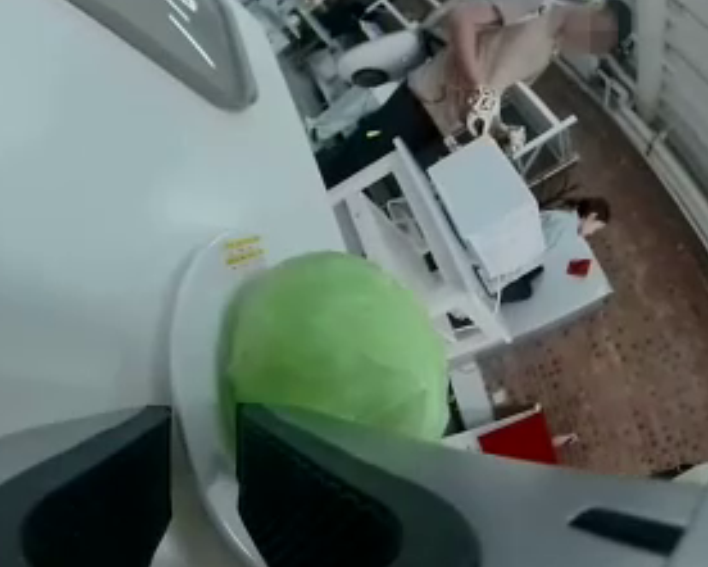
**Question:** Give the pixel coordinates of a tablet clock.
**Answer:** I can't answer that: there isn't a tablet clock in the photo.

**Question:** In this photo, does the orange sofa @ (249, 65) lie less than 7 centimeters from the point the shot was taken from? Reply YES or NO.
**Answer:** This image doesn't seem to have an orange sofa in it.

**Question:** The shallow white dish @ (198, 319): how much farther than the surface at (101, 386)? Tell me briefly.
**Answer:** Estimated 3.4 centimeters.

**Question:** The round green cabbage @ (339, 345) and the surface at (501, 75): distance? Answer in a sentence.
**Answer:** I get 168.8 centimeters.

